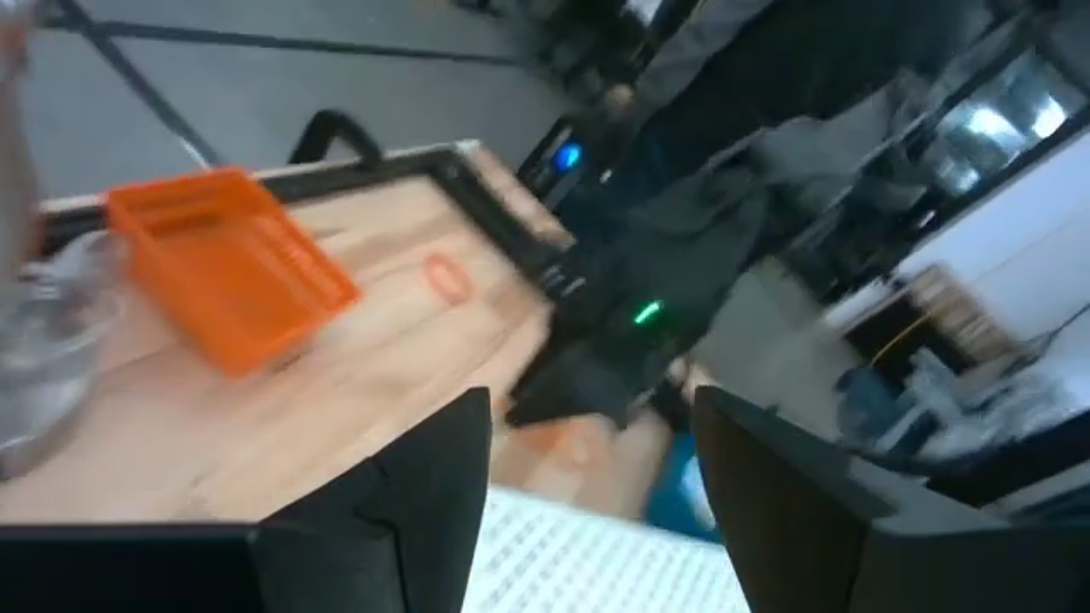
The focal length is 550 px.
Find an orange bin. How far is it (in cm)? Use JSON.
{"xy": [229, 264], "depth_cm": 45.1}
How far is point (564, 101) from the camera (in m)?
4.338
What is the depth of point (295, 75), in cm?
229.2
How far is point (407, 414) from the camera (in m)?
0.480
